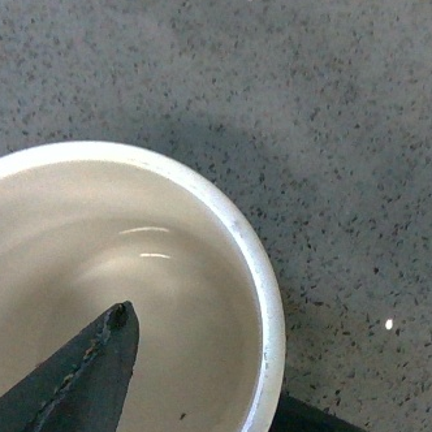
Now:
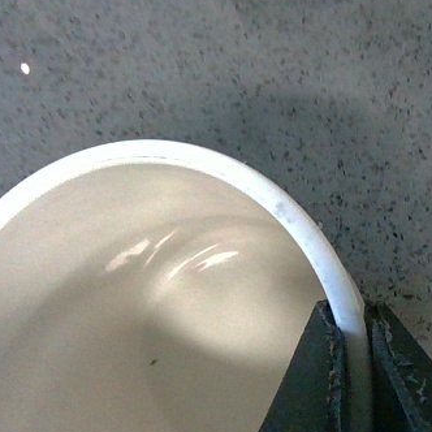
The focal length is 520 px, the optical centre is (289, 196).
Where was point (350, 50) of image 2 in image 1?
[277, 75]
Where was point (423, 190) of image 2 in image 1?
[337, 207]
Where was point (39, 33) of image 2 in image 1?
out of view
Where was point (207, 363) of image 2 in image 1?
hidden
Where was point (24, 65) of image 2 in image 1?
out of view
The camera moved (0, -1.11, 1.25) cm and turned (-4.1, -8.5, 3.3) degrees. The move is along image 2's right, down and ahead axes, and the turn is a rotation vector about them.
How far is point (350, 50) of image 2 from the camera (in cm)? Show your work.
In image 1: (277, 75)
Lens distortion: small
With the camera's turn undone = (277, 75) rotated by (4.1, 8.5, -3.3) degrees = (347, 33)
Parallax in y = 33 − 50 = -17 px
Pixels from centre = 33 − 196 = -163 px
Depth = (focal length × move down − pixels from centre × move ahead) / parallax = (520 × (-1.11) − (-163) × 1.25) / (-17) = (-577.2 − (-203.75)) / (-17) = -373.45 / (-17) = 22.0 cm
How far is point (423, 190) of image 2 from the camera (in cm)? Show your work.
In image 1: (337, 207)
Lens distortion: small
With the camera's turn undone = (337, 207) rotated by (4.1, 8.5, -3.3) degrees = (416, 164)
Parallax in y = 164 − 190 = -26 px
Pixels from centre = 164 − 196 = -32 px
Depth = (focal length × move down − pixels from centre × move ahead) / parallax = (520 × (-1.11) − (-32) × 1.25) / (-26) = (-577.2 − (-40)) / (-26) = -537.2 / (-26) = 20.7 cm
